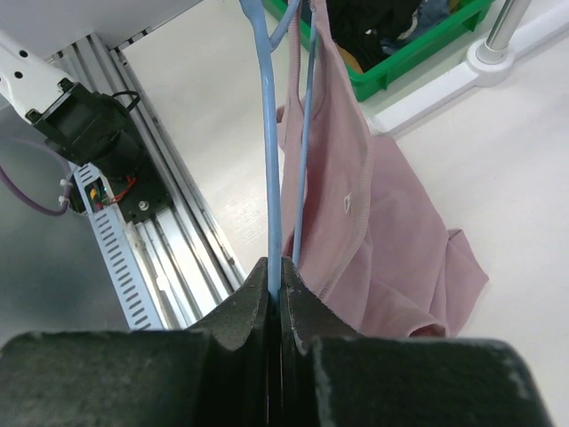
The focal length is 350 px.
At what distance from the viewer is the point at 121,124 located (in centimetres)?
41.0

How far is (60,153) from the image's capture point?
385 mm

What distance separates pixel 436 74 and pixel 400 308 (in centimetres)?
32.6

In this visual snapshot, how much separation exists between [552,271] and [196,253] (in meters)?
0.40

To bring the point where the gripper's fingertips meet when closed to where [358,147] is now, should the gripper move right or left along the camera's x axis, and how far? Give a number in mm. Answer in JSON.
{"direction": "right", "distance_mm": 46}

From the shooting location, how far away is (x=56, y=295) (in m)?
0.46

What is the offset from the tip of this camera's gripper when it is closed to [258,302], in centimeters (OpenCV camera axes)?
(-0.3, 0.3, -5.6)

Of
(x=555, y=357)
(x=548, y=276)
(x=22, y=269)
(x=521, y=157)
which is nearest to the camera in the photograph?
(x=555, y=357)

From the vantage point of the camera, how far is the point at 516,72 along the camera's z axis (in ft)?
1.47

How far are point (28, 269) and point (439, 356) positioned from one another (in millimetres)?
590

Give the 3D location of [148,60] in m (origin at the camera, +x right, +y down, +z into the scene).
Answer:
(-0.229, -0.263, 0.584)

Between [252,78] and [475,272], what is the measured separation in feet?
1.32

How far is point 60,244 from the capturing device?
48.8cm

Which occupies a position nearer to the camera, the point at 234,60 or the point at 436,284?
the point at 436,284

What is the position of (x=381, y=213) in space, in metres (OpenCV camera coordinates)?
(0.110, -0.004, 0.392)

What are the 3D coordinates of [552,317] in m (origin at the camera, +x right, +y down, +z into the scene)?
(0.271, 0.102, 0.348)

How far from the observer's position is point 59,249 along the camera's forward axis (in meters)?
0.49

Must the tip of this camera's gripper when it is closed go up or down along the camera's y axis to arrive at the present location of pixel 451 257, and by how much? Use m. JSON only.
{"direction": "down", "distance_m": 0.023}

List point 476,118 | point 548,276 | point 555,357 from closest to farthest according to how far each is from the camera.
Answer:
1. point 555,357
2. point 548,276
3. point 476,118

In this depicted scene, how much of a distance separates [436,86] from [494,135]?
9.4 centimetres

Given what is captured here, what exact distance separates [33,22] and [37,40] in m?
0.03

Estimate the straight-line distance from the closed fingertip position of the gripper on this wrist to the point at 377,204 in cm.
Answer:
27.2

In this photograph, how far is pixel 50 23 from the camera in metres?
0.59

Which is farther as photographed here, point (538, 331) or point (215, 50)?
point (215, 50)

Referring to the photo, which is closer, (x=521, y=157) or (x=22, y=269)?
(x=521, y=157)

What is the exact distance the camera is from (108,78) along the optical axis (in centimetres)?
58.4

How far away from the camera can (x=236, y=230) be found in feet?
1.47
